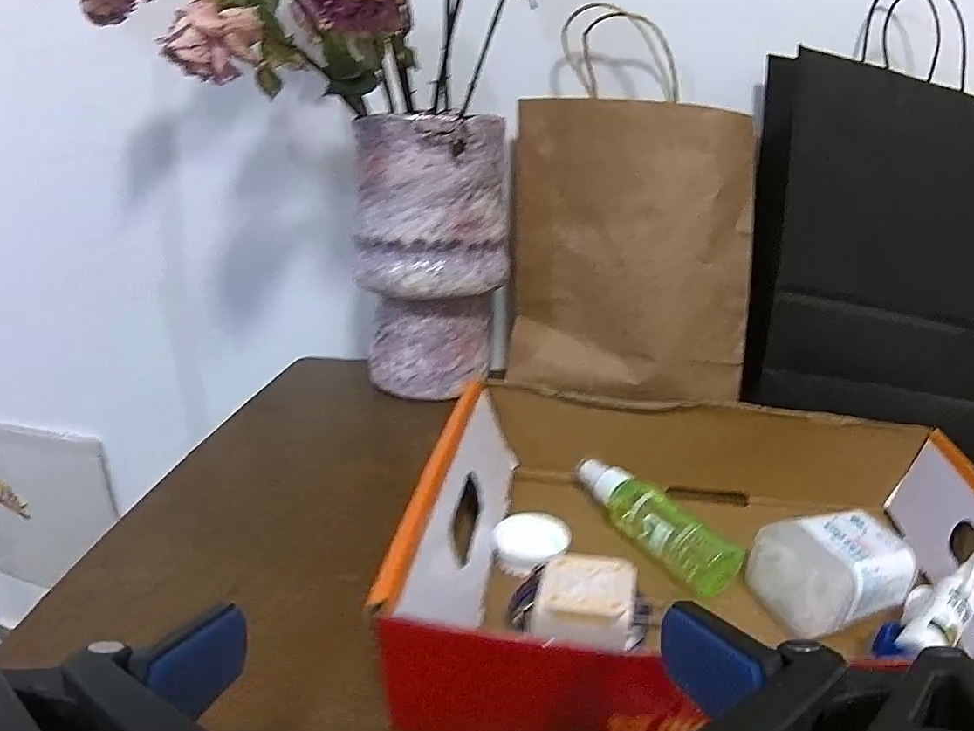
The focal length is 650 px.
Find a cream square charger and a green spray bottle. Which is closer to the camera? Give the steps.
Cream square charger: at (586, 598), depth ≈ 27.8 cm
Green spray bottle: at (661, 524), depth ≈ 34.5 cm
Compare the depths: 27.8 < 34.5
Closer to the camera: cream square charger
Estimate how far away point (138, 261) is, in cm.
68.3
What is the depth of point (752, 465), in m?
0.404
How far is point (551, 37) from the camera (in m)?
0.496
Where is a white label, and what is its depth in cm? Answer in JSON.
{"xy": [835, 572], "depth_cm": 27.8}
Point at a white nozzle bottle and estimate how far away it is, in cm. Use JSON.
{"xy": [953, 598], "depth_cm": 24.8}
